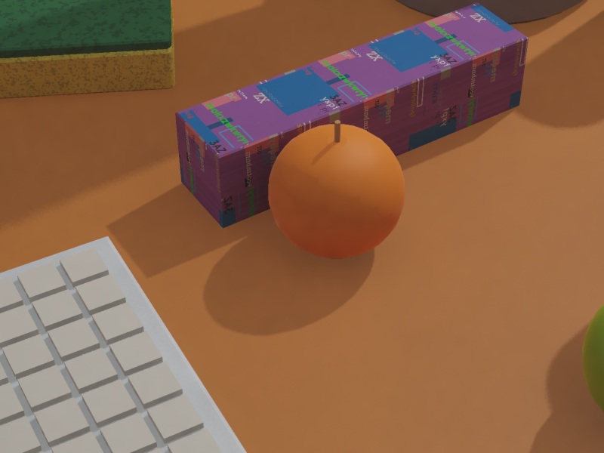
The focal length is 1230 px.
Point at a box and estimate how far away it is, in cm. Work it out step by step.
Location: (357, 89)
Edge pixels: (181, 176), (526, 50)
Span in the image = sqrt((526 - 181)**2 + (176 - 50)**2) = 367 px
Actual span ~ 18.4 cm
Distance = focal length * actual span / span in the image = 1230 * 18.4 / 367 = 61.7 cm
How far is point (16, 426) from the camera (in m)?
0.460
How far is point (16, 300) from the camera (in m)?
0.510
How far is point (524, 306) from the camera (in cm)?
53.0
